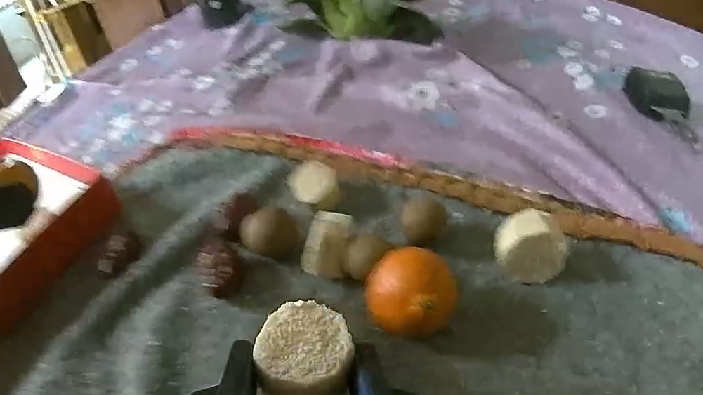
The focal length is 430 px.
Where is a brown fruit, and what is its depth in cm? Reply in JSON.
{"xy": [425, 215], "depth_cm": 18.4}
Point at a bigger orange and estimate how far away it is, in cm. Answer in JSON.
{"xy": [409, 288], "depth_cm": 14.9}
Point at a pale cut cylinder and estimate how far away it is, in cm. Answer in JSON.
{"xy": [530, 243], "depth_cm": 15.8}
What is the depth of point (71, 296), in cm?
21.9
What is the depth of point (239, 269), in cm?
20.1
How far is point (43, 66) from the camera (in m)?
1.913
